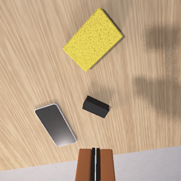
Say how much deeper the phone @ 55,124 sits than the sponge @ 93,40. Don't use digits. thirteen centimetres
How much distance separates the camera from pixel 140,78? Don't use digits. forty centimetres
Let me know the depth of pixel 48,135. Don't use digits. forty-nine centimetres
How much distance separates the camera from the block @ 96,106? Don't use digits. forty-one centimetres
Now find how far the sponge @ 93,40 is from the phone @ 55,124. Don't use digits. twenty-five centimetres
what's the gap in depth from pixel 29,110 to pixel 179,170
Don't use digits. one hundred three centimetres
